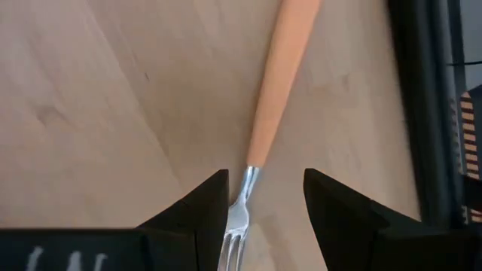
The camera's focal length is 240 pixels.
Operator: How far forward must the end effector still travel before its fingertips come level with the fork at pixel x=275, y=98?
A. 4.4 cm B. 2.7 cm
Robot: A
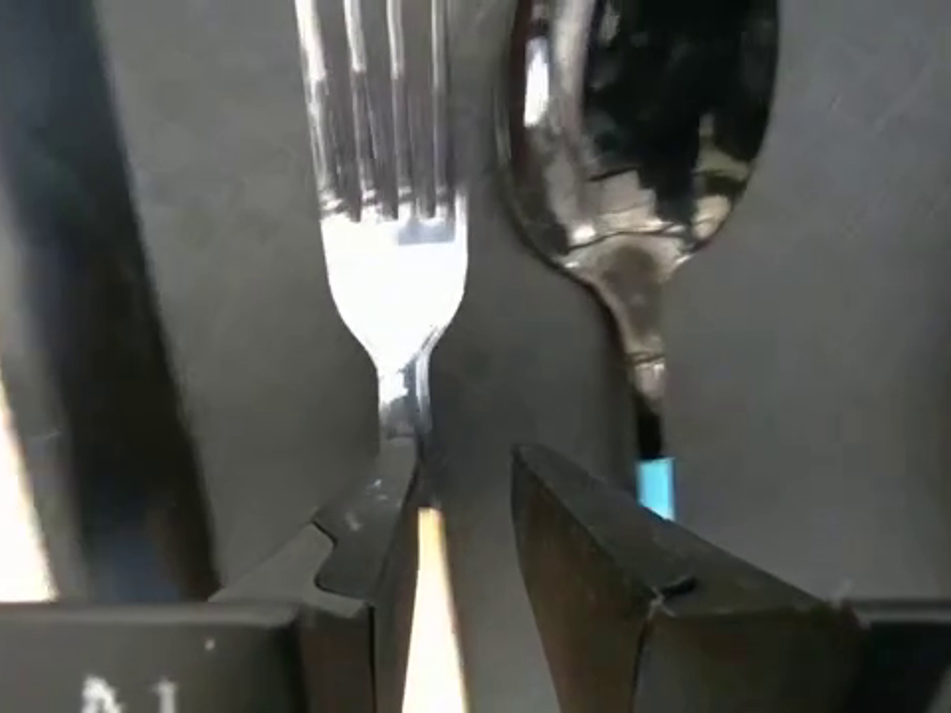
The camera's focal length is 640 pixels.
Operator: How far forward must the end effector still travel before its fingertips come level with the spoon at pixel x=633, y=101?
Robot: 1.0 cm
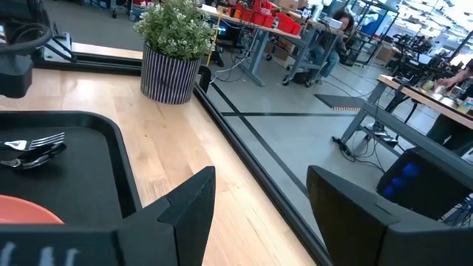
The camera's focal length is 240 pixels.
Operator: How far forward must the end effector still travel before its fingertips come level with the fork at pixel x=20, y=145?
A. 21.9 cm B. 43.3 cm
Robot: A
